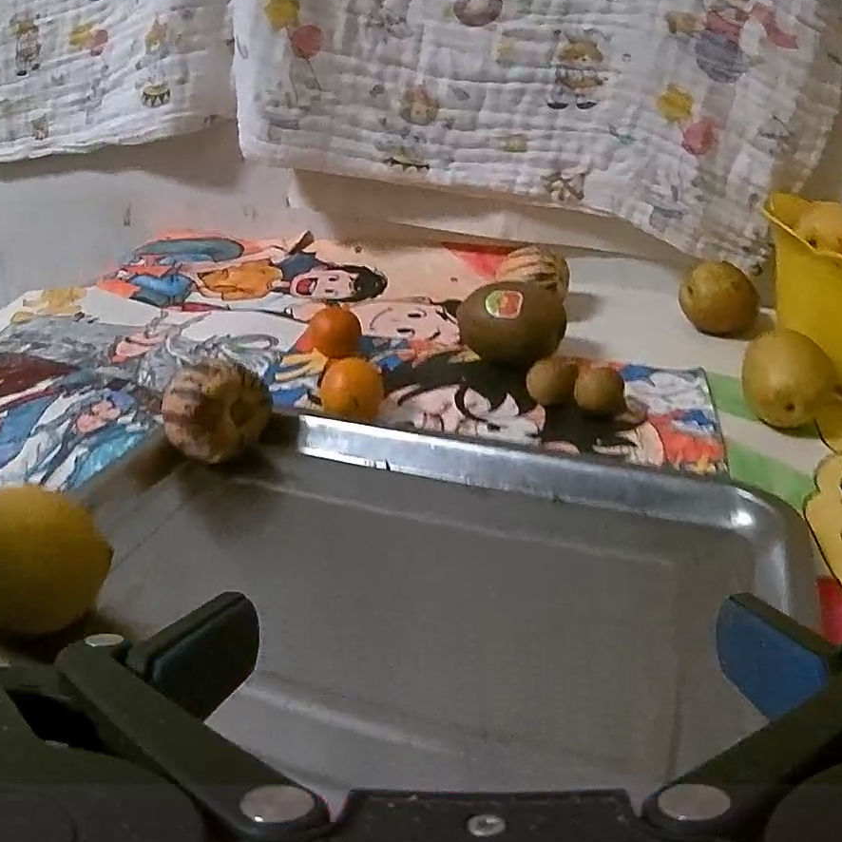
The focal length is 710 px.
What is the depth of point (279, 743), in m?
0.193
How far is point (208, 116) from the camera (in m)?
0.541
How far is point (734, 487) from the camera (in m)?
0.295
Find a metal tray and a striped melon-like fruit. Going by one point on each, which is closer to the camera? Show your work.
Metal tray: at (481, 615), depth ≈ 25.0 cm
Striped melon-like fruit: at (218, 405), depth ≈ 30.8 cm
Depths: 25.0 < 30.8
Closer to the camera: metal tray
